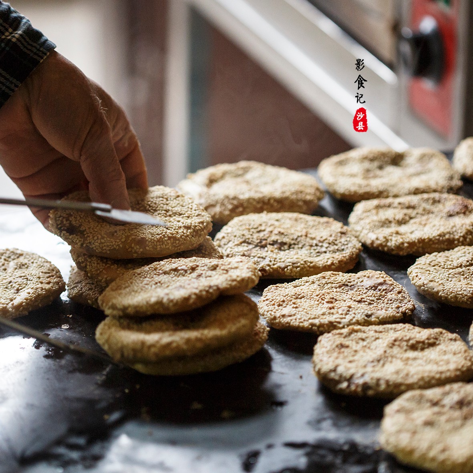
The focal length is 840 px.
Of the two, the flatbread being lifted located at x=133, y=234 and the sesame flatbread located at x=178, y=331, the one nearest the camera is the sesame flatbread.
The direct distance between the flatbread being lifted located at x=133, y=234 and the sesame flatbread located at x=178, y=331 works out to 10.7 centimetres.
